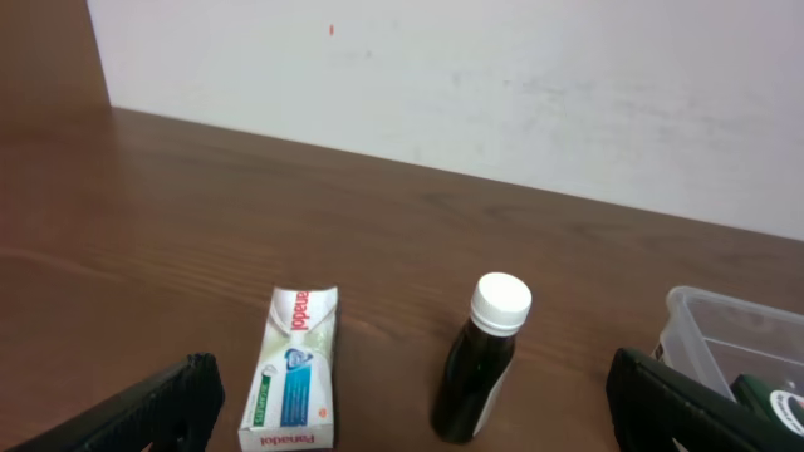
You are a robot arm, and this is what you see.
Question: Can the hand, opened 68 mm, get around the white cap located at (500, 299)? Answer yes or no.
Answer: Yes

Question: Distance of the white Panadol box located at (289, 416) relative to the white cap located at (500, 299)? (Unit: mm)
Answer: 134

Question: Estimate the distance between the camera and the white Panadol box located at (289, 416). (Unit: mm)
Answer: 227

